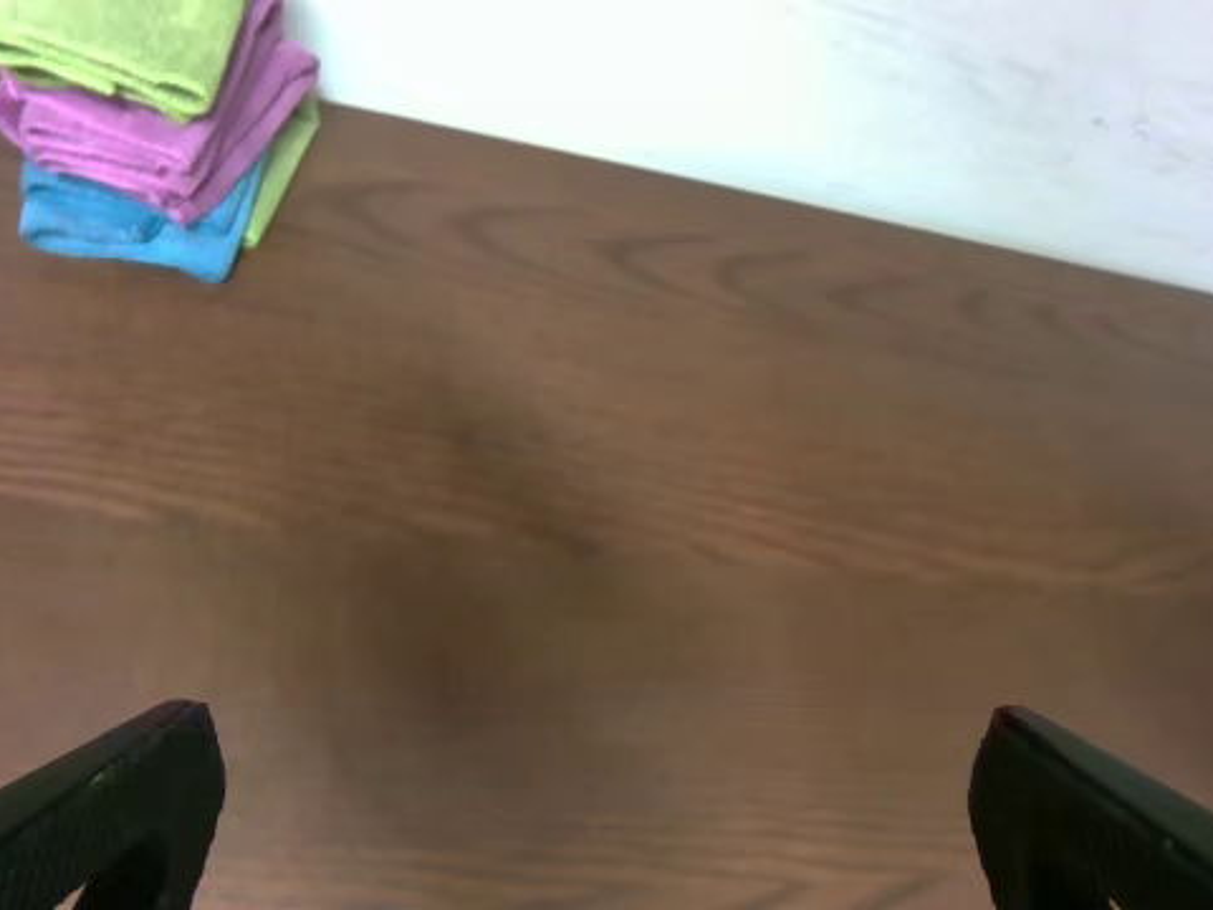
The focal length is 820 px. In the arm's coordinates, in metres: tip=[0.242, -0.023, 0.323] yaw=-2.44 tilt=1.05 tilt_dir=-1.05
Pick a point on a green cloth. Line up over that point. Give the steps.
Green cloth: pixel (132, 49)
Where the gripper would land: (361, 909)
Gap right in the picture ≈ -0.175 m
Gap up in the picture ≈ 0.354 m
Picture right, in the arm's axes = (cos(yaw), sin(yaw)) = (cos(-2.44), sin(-2.44)) = (-0.764, -0.645)
Picture up, in the arm's axes = (-sin(yaw), cos(yaw)) = (0.645, -0.764)
Move = gap right × picture right + gap up × picture up = -0.175 × (-0.764, -0.645) + 0.354 × (0.645, -0.764) = (0.362, -0.158) m
Goal = tip + move = (0.242, -0.023) + (0.362, -0.158) = (0.604, -0.181) m
Length of the move = √(0.362² + (-0.158)²) = 0.395 m
Already lined up (within 0.02 m)? 0.395 ≥ 0.02, so no
